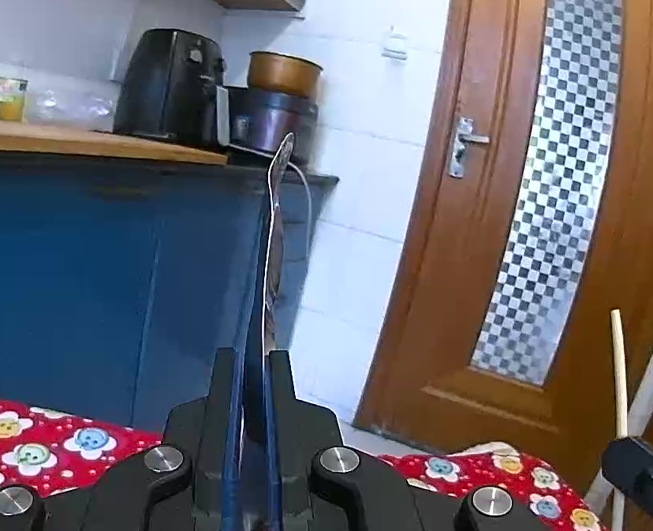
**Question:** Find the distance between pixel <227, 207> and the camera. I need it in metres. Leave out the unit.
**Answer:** 1.0

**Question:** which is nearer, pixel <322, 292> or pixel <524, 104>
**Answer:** pixel <524, 104>

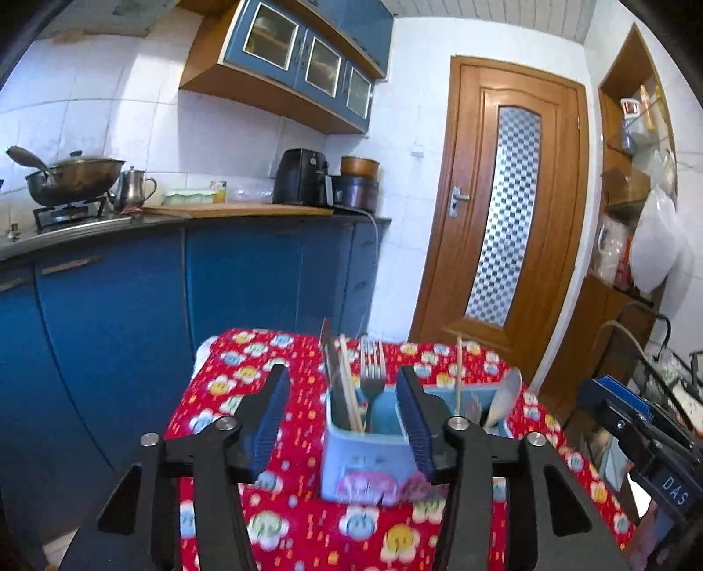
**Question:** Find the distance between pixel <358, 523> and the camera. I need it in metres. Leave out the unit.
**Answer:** 0.2

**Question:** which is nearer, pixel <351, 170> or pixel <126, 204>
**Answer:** pixel <126, 204>

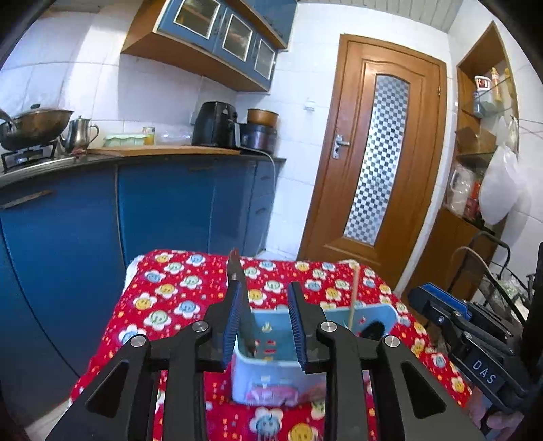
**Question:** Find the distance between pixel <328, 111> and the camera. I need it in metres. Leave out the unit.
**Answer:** 1.3

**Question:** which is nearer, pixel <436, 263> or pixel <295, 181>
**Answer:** pixel <436, 263>

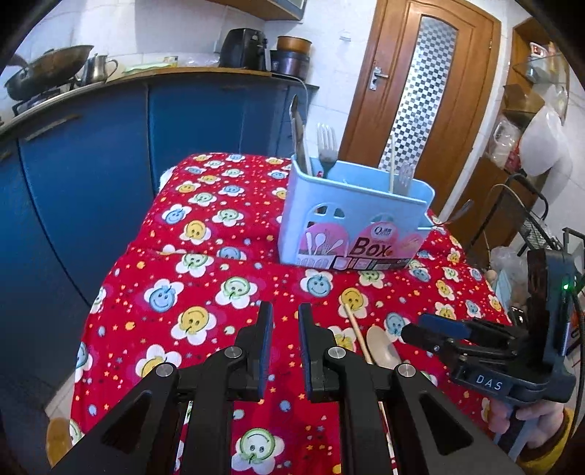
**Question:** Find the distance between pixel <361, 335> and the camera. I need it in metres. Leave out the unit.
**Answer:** 0.2

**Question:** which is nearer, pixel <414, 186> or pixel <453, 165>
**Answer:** pixel <414, 186>

